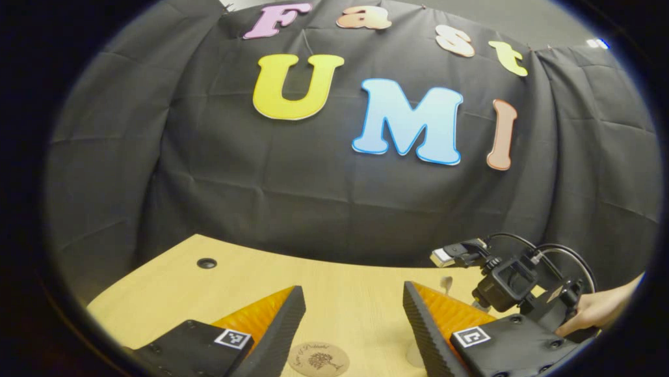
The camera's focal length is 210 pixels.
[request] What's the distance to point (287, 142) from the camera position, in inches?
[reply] Somewhere near 30.8 in.
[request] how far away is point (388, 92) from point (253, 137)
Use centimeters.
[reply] Around 57.9 cm.
